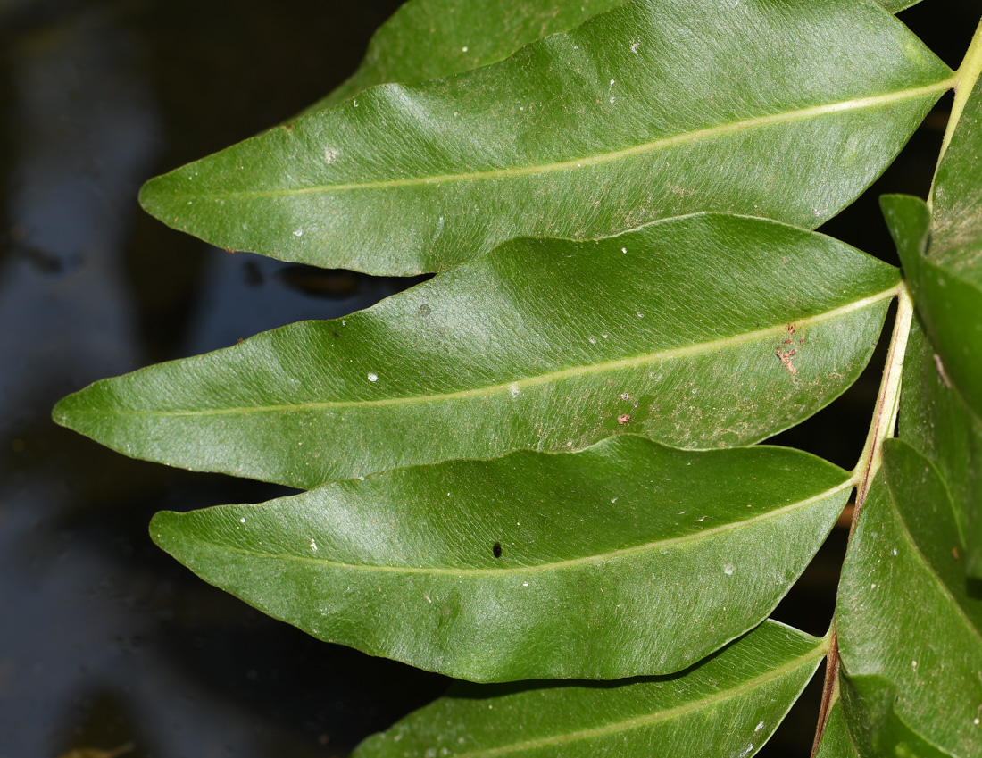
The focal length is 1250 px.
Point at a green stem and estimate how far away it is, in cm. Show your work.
Pixel: (885, 403)
Edges: (852, 534), (909, 288)
Size in the image = sqrt((909 - 852)^2 + (534 - 288)^2) = 253 px
True size ≈ 3.3 cm
Distance = focal length * true size / size in the image = 1250 * 3.3 / 253 = 16.3 cm
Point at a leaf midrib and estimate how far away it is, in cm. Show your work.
Pixel: (524, 380)
Edges: (77, 410), (895, 292)
Size in the image = sqrt((895 - 77)^2 + (410 - 292)^2) = 826 px
True size ≈ 10.8 cm
Distance = focal length * true size / size in the image = 1250 * 10.8 / 826 = 16.3 cm
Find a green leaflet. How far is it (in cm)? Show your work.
Pixel: (526, 355)
Edges: (60, 420), (891, 296)
Size in the image = sqrt((891 - 60)^2 + (420 - 296)^2) = 840 px
True size ≈ 10.9 cm
Distance = focal length * true size / size in the image = 1250 * 10.9 / 840 = 16.2 cm
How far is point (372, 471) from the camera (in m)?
0.168
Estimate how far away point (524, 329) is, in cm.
16.2
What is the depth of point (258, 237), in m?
0.171
